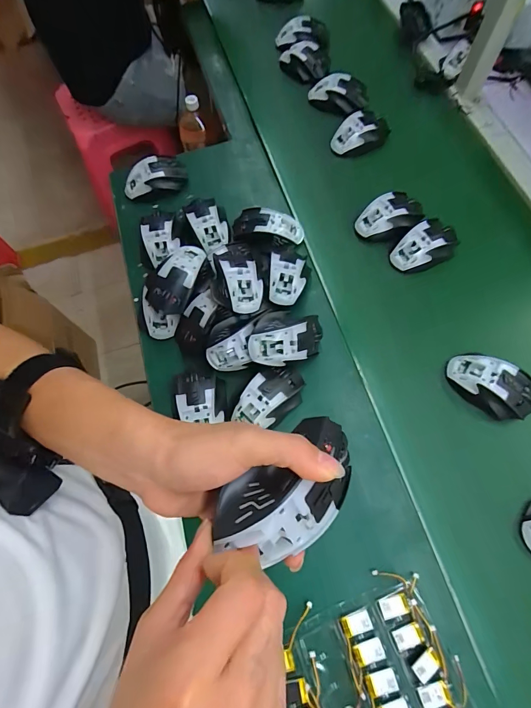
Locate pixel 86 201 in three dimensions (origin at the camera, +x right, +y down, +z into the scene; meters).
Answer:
(-0.769, -0.656, 1.576)

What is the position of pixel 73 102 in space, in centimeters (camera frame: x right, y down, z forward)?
(-68.1, -89.2, 130.6)

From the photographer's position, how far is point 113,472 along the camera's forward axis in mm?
234

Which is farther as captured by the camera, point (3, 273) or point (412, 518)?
point (3, 273)

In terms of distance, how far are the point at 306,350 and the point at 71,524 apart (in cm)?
33.5

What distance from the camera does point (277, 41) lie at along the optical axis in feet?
2.680

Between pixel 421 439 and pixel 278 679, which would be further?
pixel 421 439

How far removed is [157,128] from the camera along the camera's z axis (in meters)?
1.208

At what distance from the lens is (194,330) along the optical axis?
21.60 inches

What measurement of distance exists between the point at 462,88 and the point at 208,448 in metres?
0.888

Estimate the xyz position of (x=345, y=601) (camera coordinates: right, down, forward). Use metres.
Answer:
(0.094, 0.291, 0.432)

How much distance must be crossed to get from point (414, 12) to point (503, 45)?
0.257m

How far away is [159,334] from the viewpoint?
582 mm

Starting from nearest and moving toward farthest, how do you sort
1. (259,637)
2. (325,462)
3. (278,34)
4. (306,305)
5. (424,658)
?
(259,637), (325,462), (424,658), (306,305), (278,34)

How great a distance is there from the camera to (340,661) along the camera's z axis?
414 millimetres

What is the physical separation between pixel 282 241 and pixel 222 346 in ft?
0.730

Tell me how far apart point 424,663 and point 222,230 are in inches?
25.51

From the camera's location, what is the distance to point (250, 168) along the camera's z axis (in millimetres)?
695

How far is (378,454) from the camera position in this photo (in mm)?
489

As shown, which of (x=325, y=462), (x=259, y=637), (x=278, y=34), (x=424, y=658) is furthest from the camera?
(x=278, y=34)

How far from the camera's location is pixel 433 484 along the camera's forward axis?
2.440ft

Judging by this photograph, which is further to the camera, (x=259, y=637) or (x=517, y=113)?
(x=517, y=113)

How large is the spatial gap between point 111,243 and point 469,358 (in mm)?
1556
